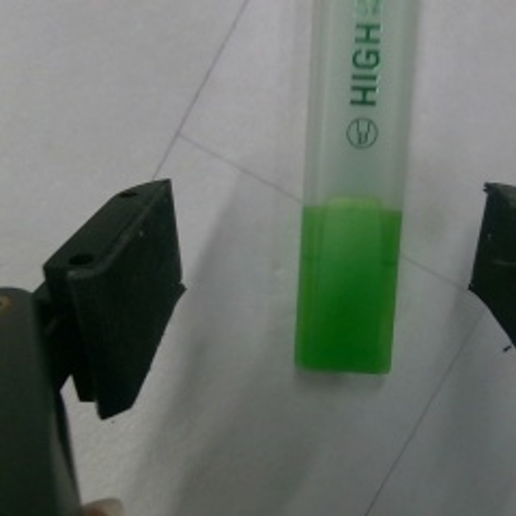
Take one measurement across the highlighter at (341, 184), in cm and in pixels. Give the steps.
True size ≈ 2.4 cm
Edges: (303, 182), (404, 188)
Size in pixels = √((404 - 303)² + (188 - 182)²) = 101 px
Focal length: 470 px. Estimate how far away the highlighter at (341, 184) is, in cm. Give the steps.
Distance = focal length × true size / size in pixels = 470 × 2.4 / 101 = 11.2 cm
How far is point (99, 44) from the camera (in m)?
0.12
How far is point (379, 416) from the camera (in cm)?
12.2
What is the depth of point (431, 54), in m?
0.12
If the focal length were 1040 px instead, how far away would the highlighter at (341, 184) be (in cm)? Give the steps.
Distance = focal length × true size / size in pixels = 1040 × 2.4 / 101 = 24.7 cm
